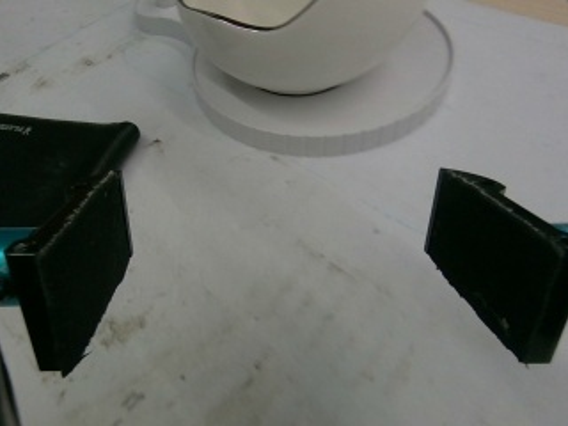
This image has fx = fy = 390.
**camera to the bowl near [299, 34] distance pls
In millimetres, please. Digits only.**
167

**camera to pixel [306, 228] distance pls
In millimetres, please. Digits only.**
187

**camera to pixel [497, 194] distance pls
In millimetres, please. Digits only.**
91

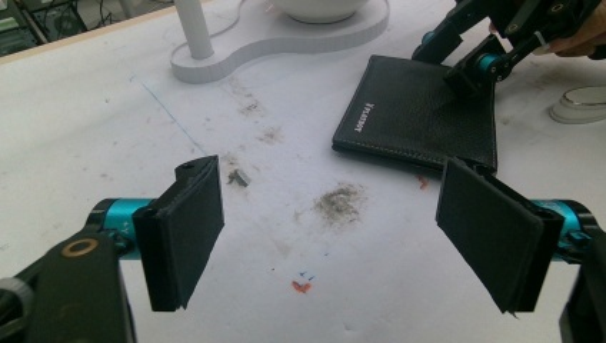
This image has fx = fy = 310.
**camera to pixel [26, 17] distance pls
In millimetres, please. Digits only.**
1134

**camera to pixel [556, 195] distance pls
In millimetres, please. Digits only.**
184

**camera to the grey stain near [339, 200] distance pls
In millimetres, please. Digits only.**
186

